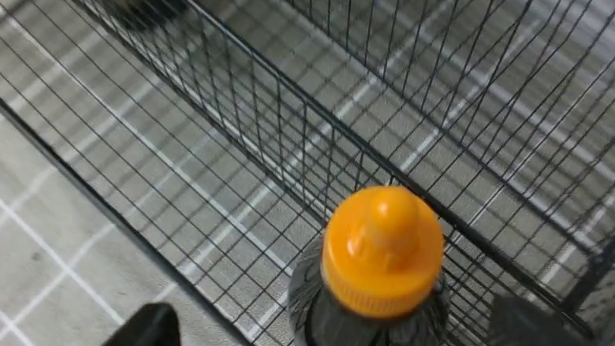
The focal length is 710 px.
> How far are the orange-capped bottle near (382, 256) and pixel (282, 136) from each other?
~9.2 in
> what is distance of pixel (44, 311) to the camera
~14.7 in
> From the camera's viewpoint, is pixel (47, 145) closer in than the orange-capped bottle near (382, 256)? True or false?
false
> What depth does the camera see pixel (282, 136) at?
~16.0 in
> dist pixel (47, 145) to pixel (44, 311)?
~3.6 in
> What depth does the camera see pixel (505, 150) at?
~15.8 in
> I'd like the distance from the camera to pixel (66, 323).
~14.6 in
